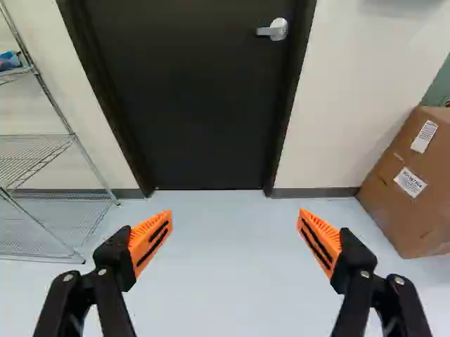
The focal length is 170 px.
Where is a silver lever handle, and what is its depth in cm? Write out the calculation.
Position in the image: (274, 29)
Opposite edges: (256, 29), (287, 29)
Size in pixels = 287 - 256 = 31 px
Physical size ≈ 12.8 cm
Distance = focal length · physical size / size in pixels = 170 · 12.8 / 31 = 70.2 cm
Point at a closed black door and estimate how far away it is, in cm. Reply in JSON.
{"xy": [190, 105], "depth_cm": 94.6}
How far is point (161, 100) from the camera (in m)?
0.917
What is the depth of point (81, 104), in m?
0.893
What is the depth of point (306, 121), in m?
0.934
